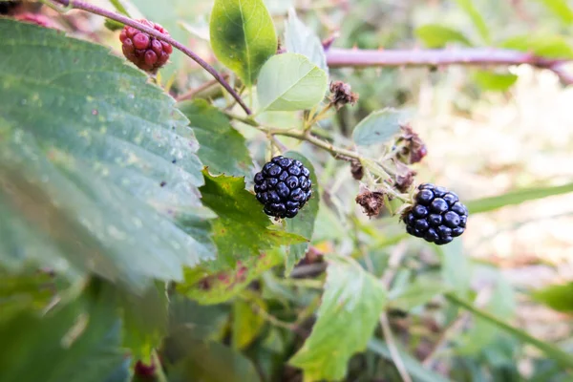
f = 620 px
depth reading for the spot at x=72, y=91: 158 millimeters
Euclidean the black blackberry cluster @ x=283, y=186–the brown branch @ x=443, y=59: 198 millimeters
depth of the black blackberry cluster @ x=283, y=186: 170 millimeters
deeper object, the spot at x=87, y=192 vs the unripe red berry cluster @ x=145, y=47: The unripe red berry cluster @ x=145, y=47
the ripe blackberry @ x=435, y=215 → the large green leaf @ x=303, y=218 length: 40 millimeters
